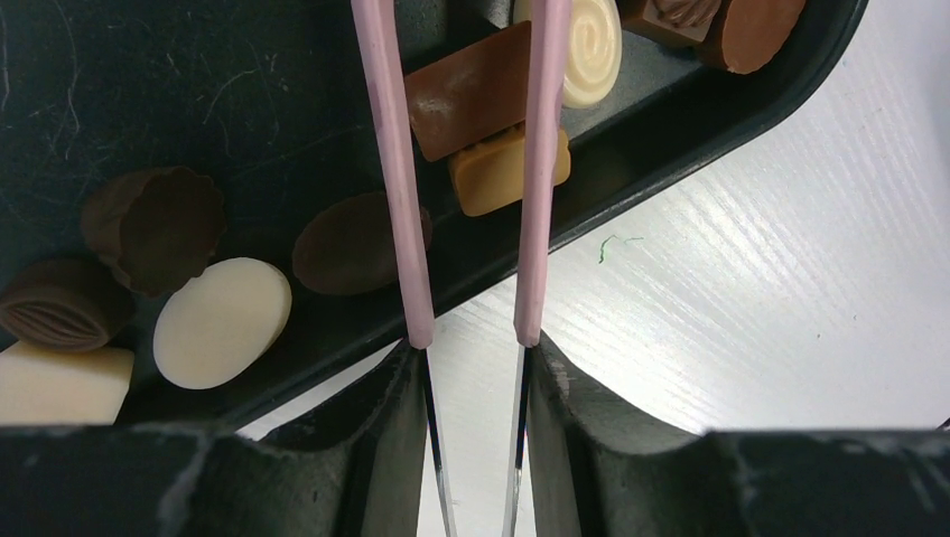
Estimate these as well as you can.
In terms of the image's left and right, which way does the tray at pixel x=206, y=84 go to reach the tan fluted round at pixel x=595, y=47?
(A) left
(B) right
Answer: B
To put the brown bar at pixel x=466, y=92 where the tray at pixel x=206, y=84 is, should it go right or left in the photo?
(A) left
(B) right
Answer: A
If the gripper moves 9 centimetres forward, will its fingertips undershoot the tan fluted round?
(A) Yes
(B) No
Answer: B
